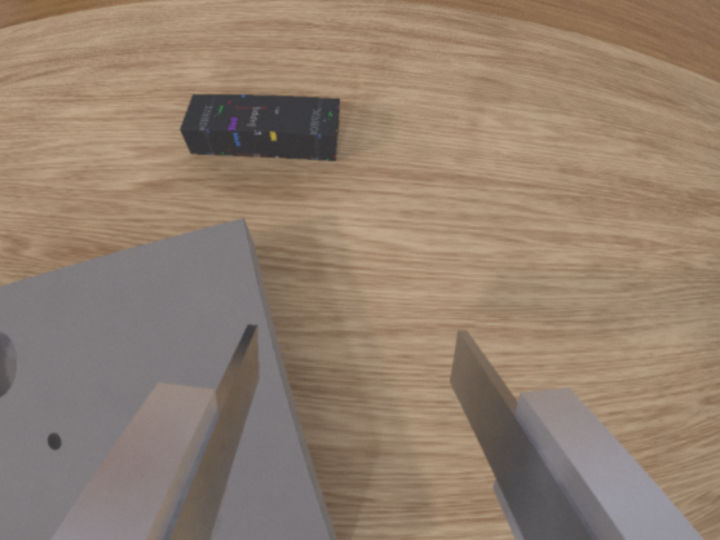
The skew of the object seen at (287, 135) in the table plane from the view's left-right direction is 3 deg.
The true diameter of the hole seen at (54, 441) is 1 cm.
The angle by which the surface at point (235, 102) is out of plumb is 90 deg.
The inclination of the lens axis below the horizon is 69 deg.
